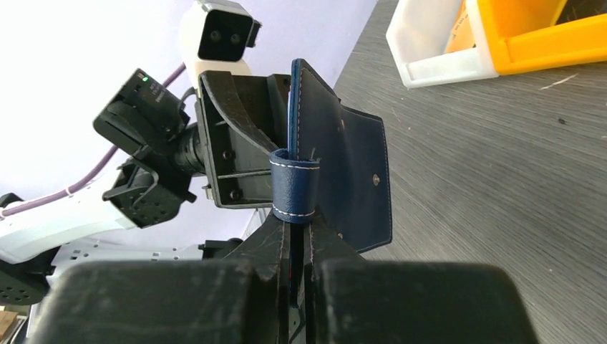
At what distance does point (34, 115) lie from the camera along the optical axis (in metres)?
0.58

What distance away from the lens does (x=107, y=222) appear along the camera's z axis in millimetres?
342

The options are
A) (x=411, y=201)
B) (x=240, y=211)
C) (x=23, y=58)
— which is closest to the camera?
(x=411, y=201)

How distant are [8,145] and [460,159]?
780 mm

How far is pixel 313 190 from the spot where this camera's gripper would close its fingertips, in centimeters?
4.4

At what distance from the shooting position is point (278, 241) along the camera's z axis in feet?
0.30

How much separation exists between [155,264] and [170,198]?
1.022 feet

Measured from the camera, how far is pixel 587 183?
0.675 feet

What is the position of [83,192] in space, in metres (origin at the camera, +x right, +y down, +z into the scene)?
(-0.249, 0.022, 0.344)

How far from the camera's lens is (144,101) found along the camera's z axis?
0.27m

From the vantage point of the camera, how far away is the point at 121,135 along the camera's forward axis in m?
0.28

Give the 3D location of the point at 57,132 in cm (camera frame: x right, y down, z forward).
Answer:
(-48.7, -8.0, 60.1)

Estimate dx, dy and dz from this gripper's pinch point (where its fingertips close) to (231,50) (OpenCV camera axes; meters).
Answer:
(-0.058, -0.118, 0.105)

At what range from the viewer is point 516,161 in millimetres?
252

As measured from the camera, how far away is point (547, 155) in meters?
0.23

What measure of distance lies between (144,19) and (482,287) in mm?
684

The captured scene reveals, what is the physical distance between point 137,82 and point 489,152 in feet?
1.04

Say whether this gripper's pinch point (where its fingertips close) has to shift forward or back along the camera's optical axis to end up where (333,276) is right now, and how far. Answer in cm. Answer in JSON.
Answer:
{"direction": "back", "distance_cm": 11.6}

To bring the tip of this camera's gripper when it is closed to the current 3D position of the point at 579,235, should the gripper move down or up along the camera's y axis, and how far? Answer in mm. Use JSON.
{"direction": "down", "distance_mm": 24}

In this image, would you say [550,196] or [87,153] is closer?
[550,196]

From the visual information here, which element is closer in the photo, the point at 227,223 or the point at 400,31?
the point at 400,31

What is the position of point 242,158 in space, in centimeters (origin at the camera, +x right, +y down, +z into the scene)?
(-4.5, -1.0, 22.1)

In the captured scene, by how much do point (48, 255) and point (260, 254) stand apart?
46.7cm

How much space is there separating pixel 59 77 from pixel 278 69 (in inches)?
16.16

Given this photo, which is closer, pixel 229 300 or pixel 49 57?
pixel 229 300

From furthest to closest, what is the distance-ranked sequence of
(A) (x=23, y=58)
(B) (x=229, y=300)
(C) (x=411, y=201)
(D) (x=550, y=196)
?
(A) (x=23, y=58) > (C) (x=411, y=201) > (D) (x=550, y=196) > (B) (x=229, y=300)

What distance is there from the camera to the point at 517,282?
0.731 feet
